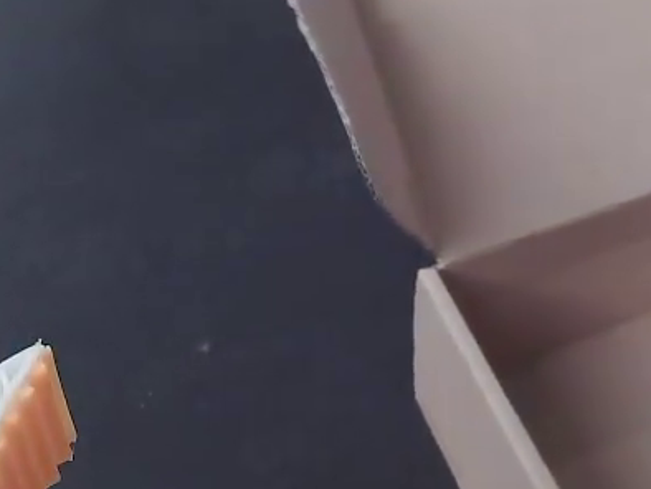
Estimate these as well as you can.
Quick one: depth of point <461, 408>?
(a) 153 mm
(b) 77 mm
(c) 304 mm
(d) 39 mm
c
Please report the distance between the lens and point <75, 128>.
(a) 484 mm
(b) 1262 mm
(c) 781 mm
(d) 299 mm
a
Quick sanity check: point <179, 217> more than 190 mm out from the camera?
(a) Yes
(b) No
a
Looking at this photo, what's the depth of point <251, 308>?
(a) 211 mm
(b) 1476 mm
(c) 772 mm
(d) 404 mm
d
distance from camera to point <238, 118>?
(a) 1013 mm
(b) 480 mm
b
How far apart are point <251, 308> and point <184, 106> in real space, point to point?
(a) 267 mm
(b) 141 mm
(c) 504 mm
b
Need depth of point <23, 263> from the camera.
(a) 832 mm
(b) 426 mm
b
